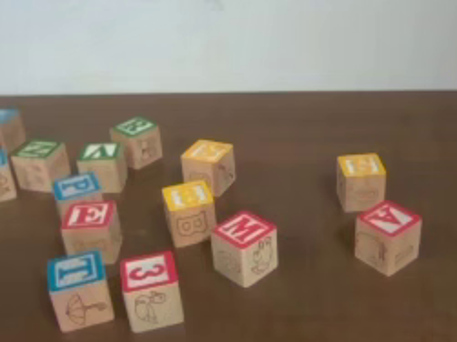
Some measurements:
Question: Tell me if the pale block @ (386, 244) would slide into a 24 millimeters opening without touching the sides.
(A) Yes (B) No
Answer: (B) No

